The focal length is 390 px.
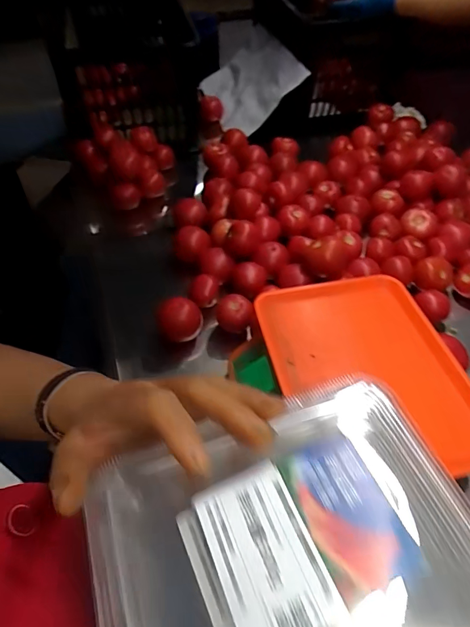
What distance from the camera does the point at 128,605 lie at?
16.9 centimetres

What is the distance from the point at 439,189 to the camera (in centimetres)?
80.5

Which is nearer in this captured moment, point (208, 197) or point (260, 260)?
point (260, 260)

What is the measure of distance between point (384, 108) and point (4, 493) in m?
1.27

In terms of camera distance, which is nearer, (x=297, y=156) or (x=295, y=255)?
(x=295, y=255)

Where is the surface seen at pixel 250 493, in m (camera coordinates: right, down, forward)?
(0.007, 0.078, 0.169)

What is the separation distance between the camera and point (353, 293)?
0.56m

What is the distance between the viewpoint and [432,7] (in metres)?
0.99

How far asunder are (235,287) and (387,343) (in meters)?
0.29

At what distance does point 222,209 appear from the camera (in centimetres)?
81.3

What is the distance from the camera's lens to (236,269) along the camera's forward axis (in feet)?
2.17

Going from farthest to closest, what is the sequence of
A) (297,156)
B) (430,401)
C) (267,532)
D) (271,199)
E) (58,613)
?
(297,156) > (271,199) > (430,401) > (58,613) > (267,532)

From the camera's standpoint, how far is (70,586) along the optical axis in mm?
225

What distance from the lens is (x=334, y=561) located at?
157 millimetres

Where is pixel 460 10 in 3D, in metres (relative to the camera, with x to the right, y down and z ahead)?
(0.580, -0.779, 1.000)

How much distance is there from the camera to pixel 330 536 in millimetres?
162

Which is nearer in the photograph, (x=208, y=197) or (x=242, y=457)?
(x=242, y=457)

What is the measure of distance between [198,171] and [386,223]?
1.711 ft

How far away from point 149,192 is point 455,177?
0.65m

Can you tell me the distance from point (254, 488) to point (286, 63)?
1.18 metres

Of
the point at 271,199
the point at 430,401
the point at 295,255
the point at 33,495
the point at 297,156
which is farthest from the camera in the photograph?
the point at 297,156

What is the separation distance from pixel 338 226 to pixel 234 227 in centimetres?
22.2

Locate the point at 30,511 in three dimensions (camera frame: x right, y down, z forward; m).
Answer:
(-0.125, 0.121, 0.238)
